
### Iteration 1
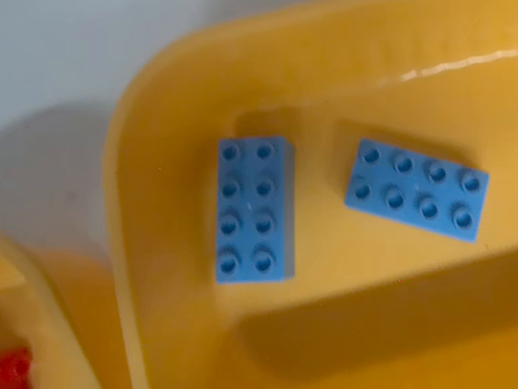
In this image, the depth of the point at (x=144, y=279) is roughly 7.7 inches.
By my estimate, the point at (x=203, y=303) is 8.9 inches from the camera.
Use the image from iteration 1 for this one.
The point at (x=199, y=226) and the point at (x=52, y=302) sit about 2.6 inches from each other.

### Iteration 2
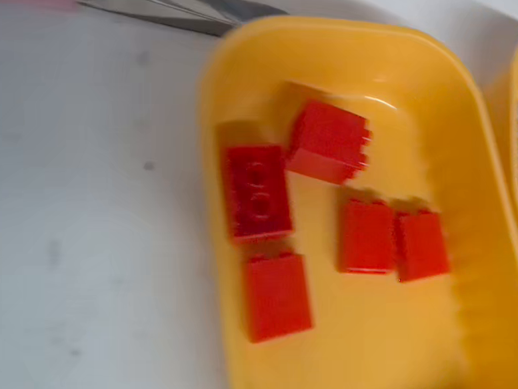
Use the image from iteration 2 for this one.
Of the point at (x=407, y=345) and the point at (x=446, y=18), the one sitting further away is the point at (x=446, y=18).
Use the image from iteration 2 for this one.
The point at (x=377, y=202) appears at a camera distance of 10.8 inches.
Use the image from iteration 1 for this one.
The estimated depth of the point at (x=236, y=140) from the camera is 8.9 inches.
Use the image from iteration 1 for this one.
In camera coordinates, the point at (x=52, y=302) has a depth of 7.7 inches.
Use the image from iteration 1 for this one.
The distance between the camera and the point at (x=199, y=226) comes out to 9.4 inches.
